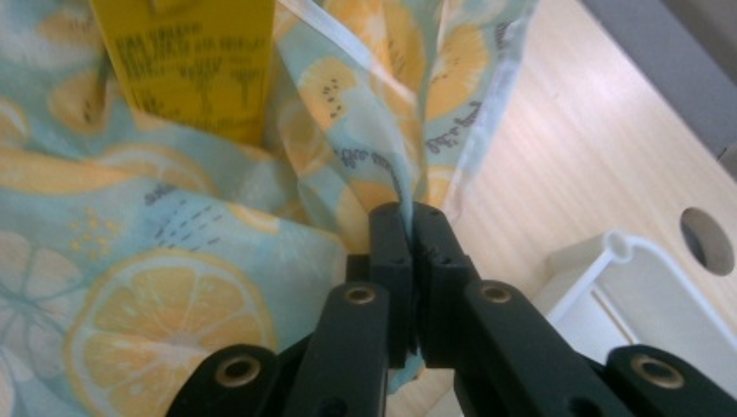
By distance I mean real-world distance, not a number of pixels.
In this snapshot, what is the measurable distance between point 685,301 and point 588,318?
0.141ft

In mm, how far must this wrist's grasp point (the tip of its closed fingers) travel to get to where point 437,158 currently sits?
38

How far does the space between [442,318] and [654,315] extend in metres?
0.181

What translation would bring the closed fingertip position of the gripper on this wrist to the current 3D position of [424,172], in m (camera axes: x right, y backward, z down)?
(0.011, -0.017, -0.019)

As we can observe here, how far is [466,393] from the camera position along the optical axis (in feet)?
0.234

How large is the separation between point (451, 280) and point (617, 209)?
0.732ft

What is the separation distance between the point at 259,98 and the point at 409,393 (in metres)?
0.128

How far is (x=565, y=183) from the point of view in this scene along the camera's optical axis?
0.774 feet

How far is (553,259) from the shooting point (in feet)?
0.681

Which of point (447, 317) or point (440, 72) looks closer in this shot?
point (447, 317)

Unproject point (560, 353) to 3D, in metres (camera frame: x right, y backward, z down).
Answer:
(0.028, -0.054, 0.021)

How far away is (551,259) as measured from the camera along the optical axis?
0.684 ft

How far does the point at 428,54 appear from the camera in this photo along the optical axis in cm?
15.9

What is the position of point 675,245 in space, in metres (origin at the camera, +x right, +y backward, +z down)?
(0.205, -0.250, 0.025)

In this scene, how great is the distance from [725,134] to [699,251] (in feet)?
6.229

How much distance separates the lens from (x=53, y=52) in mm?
102

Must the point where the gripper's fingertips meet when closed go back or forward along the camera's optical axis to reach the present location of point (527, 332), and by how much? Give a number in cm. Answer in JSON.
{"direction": "back", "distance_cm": 5.4}

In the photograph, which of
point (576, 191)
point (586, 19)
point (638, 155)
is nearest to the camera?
point (576, 191)

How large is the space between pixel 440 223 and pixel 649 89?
12.60 inches

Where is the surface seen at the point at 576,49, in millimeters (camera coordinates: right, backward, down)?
(163, -294, -125)

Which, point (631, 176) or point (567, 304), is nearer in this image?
point (567, 304)

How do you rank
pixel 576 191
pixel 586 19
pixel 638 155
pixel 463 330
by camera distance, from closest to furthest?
1. pixel 463 330
2. pixel 576 191
3. pixel 638 155
4. pixel 586 19

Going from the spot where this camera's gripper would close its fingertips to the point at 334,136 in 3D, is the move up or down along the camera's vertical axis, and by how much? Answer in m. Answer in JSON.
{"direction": "up", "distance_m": 0.027}

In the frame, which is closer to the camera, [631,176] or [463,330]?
[463,330]

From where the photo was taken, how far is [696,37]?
117.8cm

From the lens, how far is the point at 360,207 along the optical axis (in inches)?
4.43

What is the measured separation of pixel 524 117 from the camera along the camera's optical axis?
245mm
